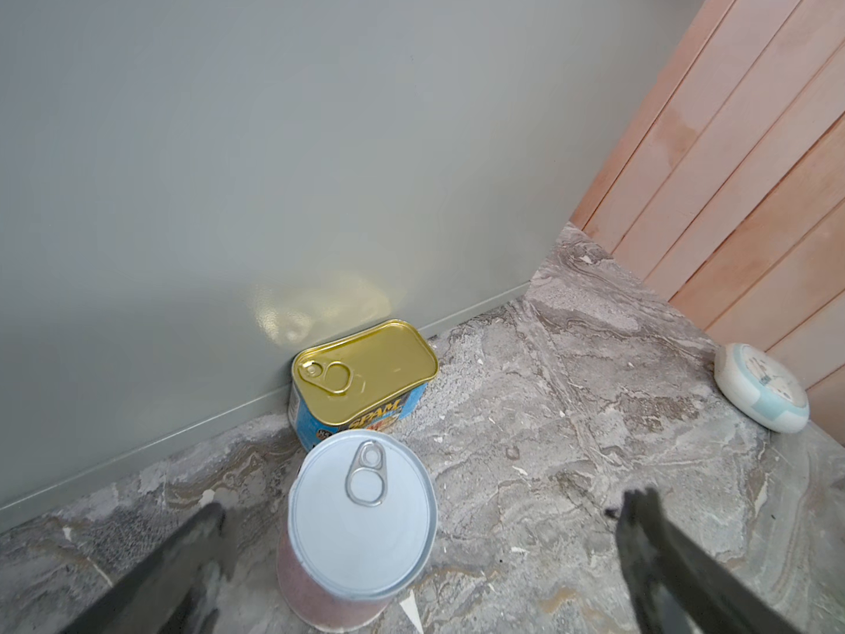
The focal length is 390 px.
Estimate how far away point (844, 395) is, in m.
0.526
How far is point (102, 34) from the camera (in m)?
0.104
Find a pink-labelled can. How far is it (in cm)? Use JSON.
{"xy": [360, 523], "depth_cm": 19.1}
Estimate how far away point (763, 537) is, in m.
0.341
